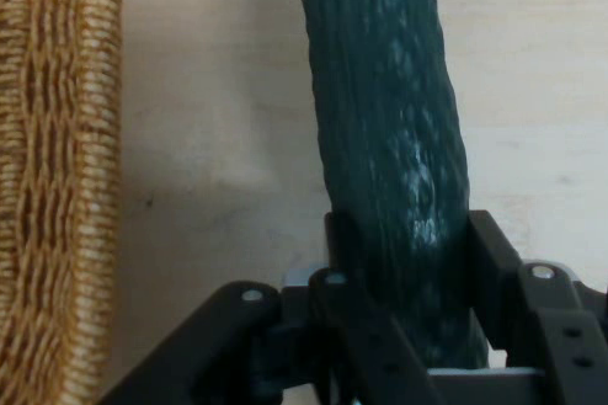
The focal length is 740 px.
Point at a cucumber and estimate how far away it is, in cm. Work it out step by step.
Location: (392, 145)
Edge pixels: (319, 129), (455, 108)
Size in pixels = sqrt((455 - 319)^2 + (129 - 108)^2) = 138 px
Physical size: about 3.5 cm
Depth = focal length * physical size / size in pixels = 740 * 3.5 / 138 = 18.8 cm
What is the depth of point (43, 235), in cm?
24.7
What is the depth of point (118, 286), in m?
0.26
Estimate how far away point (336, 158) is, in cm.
18.8
